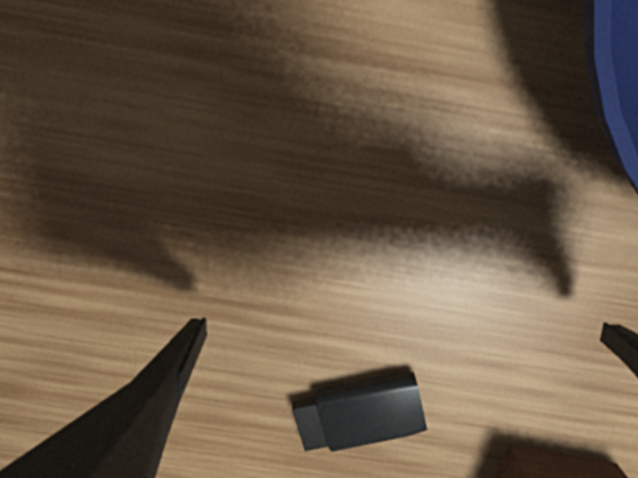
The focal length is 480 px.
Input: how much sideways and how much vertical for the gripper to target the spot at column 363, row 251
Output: left: 0.9 cm; up: 1.6 cm
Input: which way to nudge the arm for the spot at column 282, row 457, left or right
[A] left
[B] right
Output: [A] left
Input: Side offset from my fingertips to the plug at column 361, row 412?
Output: left: 0.9 cm
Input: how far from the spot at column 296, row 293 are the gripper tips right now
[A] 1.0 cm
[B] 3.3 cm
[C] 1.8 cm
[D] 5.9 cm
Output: [B] 3.3 cm
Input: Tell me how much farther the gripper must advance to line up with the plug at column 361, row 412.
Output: 0.8 cm
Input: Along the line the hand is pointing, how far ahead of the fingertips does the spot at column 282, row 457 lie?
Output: 1.5 cm
